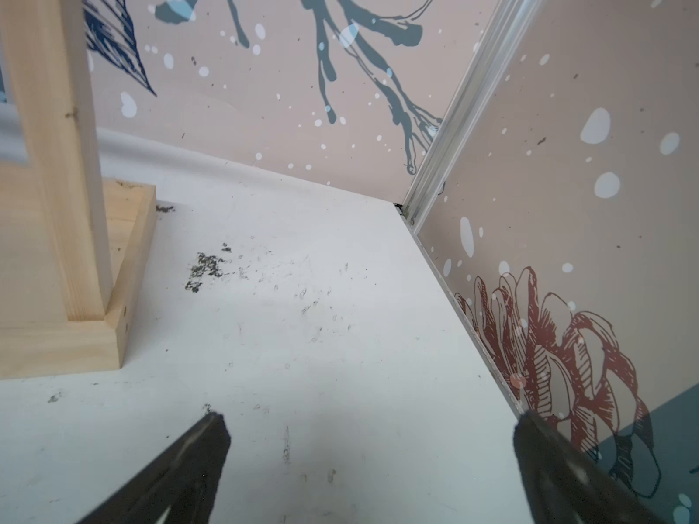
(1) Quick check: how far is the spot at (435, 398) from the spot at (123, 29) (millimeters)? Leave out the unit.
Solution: 511
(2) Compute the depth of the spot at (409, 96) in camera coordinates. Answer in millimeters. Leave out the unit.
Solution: 468
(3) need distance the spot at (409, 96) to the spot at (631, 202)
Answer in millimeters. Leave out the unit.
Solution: 336
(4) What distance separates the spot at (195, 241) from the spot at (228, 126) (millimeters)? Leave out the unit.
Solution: 222
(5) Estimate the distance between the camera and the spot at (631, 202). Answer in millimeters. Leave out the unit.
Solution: 249
